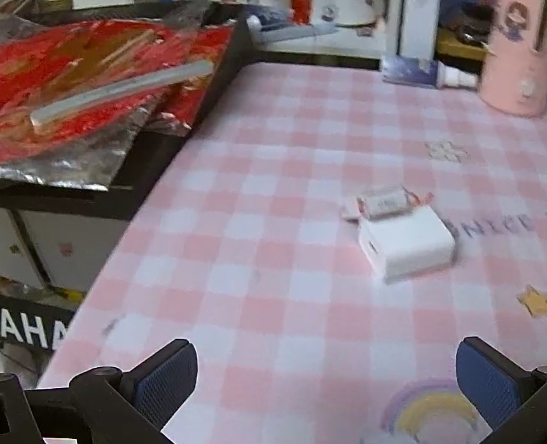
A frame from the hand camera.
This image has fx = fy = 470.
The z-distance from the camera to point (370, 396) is 9.4 inches.
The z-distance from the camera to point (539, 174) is 15.5 inches.
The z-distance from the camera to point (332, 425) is 9.0 inches.
